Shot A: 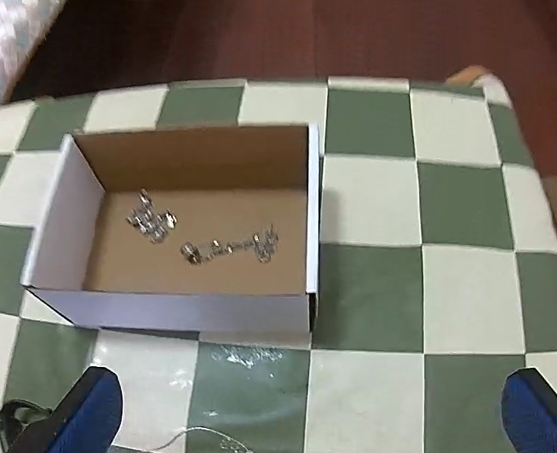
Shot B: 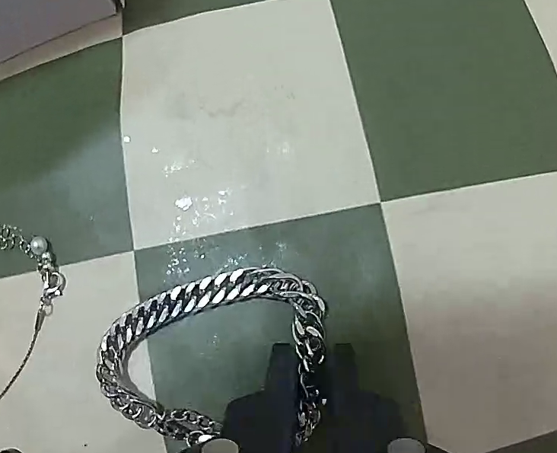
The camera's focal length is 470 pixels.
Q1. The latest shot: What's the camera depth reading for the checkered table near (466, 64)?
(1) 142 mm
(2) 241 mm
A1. (1)

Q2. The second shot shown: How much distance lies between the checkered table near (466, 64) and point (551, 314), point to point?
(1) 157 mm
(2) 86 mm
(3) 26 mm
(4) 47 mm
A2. (2)

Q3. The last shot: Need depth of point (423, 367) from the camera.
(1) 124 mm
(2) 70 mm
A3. (1)

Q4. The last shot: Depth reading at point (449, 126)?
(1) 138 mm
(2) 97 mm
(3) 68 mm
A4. (1)

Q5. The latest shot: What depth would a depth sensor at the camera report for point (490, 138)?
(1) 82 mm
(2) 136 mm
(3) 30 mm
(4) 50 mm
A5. (2)

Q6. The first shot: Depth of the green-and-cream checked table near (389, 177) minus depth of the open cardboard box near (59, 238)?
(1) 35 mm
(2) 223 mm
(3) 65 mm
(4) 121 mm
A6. (3)

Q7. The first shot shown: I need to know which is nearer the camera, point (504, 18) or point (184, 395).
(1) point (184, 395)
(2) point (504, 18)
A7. (1)

